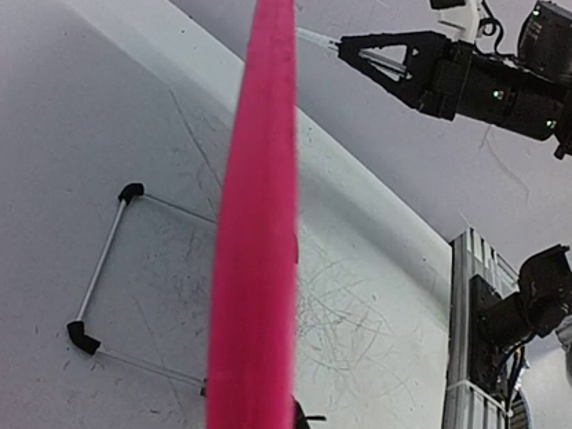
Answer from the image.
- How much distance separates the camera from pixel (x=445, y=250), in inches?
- 27.6 inches, roughly.
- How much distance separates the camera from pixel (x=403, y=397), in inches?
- 17.5 inches, roughly.
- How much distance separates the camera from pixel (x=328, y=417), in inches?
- 14.8 inches, roughly.
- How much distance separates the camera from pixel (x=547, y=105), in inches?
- 14.0 inches, roughly.
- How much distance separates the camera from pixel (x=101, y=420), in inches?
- 10.3 inches, roughly.
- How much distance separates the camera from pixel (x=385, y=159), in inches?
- 27.8 inches, roughly.
